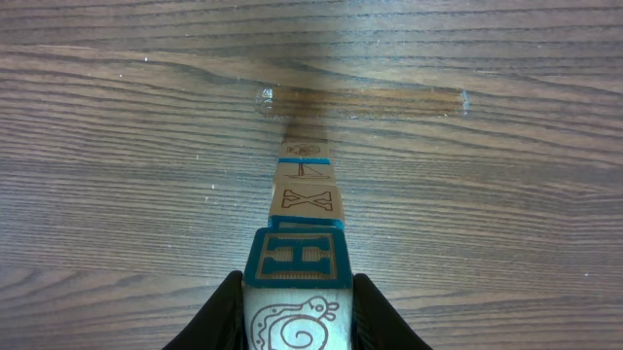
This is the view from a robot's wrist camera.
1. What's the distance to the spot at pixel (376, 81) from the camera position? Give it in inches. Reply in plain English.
The estimated depth of the spot at pixel (376, 81) from the camera is 7.4 in.
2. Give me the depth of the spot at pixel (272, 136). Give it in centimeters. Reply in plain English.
The estimated depth of the spot at pixel (272, 136) from the camera is 20.2 cm.
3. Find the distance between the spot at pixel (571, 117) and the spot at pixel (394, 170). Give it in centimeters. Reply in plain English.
The real-world distance between the spot at pixel (571, 117) and the spot at pixel (394, 170) is approximately 11.3 cm.
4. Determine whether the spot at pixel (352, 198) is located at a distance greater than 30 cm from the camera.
No.
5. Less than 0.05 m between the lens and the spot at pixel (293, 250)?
No.
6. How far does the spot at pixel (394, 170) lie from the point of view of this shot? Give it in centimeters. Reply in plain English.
The range from the camera to the spot at pixel (394, 170) is 21.0 cm.
